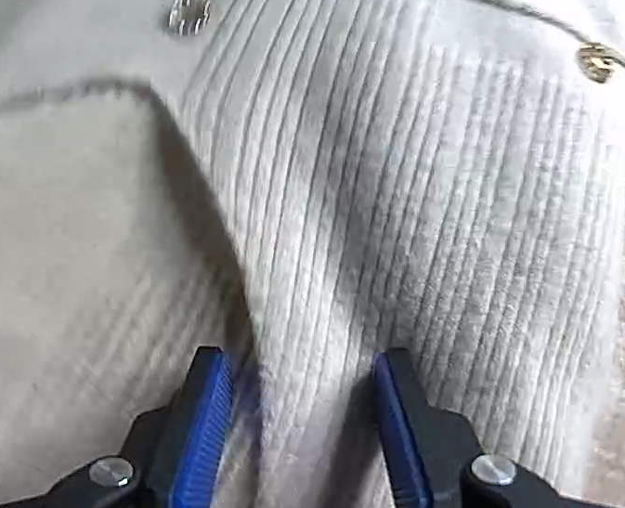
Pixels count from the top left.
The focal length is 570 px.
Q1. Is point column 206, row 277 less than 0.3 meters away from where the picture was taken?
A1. yes

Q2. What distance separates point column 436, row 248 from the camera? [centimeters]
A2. 13.6 centimeters from the camera.

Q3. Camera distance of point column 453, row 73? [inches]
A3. That's 5.8 inches.

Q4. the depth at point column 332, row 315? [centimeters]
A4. 13.3 centimeters, roughly.

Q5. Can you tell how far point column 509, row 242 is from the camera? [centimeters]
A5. It's roughly 13.7 centimeters from the lens.

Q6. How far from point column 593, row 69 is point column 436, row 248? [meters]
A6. Looks like 0.080 meters.

